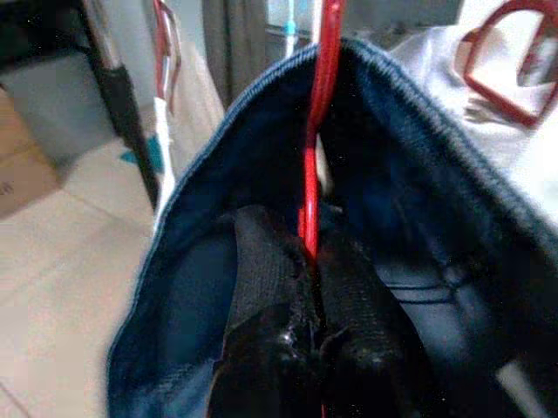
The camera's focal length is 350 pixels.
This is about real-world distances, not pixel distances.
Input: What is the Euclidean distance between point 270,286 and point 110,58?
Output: Straight line: 45.8 cm.
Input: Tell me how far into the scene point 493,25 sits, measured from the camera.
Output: 20.9 cm or so.
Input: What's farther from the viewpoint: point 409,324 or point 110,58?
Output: Probably point 110,58.
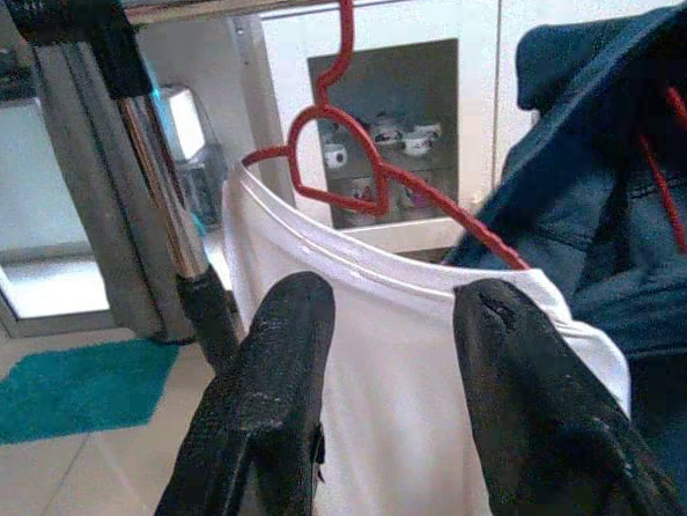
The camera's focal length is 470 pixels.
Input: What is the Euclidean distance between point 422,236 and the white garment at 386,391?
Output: Straight line: 56.2 cm.
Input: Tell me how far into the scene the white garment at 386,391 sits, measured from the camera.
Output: 30.2 cm or so.
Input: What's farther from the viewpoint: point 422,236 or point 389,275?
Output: Probably point 422,236.
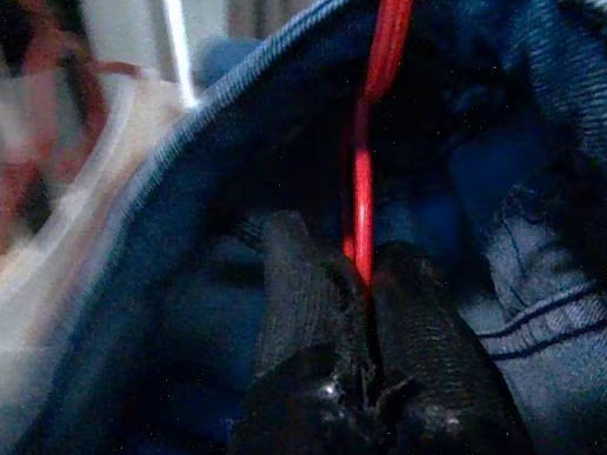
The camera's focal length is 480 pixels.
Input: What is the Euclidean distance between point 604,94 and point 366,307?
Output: Straight line: 4.5 cm.
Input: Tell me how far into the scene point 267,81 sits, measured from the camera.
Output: 7.9 cm or so.
